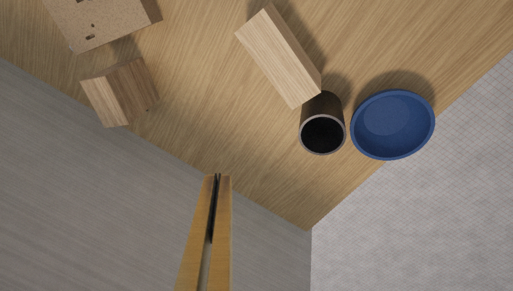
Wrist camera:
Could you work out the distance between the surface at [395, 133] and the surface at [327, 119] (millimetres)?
95
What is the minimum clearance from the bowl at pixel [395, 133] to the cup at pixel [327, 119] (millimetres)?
8
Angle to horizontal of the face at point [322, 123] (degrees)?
0
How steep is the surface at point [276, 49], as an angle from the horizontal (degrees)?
0
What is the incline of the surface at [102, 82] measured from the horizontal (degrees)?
0
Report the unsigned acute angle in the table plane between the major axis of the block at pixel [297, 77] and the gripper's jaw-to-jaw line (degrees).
51
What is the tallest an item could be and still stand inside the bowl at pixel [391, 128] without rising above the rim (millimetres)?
32
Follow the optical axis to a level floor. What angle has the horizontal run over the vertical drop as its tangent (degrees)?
34
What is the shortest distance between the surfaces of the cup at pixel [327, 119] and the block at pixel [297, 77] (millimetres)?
14
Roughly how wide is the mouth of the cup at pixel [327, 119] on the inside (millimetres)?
50
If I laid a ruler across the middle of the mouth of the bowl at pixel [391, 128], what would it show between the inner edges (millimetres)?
89
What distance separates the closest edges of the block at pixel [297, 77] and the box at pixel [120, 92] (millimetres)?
161
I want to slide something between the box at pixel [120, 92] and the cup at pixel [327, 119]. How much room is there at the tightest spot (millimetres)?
218
